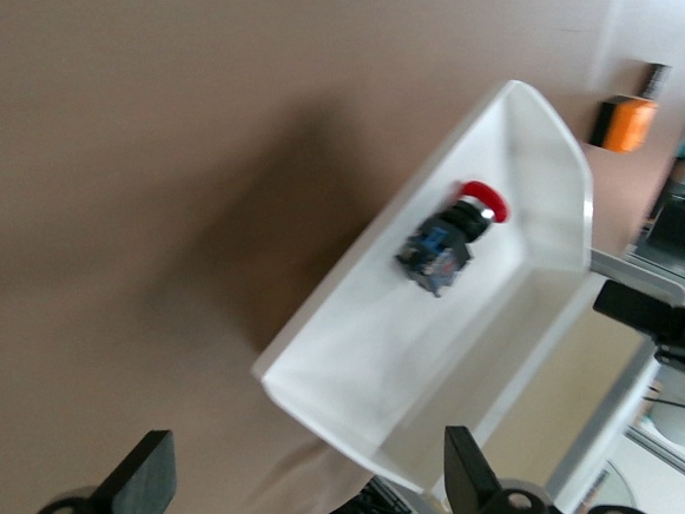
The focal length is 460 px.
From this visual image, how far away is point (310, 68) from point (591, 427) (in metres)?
0.360

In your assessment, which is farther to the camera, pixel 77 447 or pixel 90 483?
pixel 90 483

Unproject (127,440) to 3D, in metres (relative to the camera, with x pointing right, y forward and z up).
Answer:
(-0.199, 0.417, -0.170)

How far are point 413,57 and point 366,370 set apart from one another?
300 millimetres

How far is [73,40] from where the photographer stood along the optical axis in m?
0.259

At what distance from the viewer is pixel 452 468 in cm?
13.7

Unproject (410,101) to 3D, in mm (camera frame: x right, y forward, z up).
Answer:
(70, 470, 159)

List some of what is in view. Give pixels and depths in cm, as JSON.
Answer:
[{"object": "drawer", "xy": [348, 367], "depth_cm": 34.8}, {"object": "cube", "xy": [623, 122], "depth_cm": 76.9}]

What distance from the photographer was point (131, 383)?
15.40 inches

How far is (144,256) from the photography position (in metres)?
0.347

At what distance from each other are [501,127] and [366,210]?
19.3 cm

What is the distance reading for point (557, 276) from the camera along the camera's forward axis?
17.69 inches

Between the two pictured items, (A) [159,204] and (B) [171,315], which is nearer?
(A) [159,204]

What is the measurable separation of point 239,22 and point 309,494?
67.4cm

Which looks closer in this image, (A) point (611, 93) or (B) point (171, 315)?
(B) point (171, 315)

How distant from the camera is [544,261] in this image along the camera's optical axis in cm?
45.3

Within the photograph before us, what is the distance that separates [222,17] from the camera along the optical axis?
308 millimetres

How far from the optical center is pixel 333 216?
46.9cm
